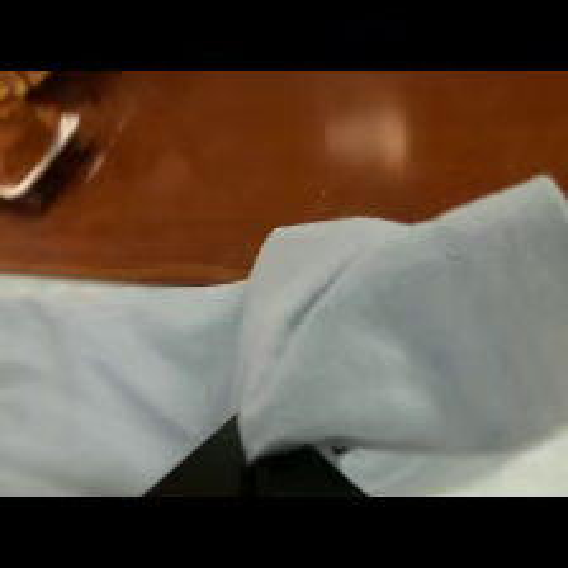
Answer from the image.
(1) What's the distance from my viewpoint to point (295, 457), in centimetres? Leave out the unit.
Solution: 15.2
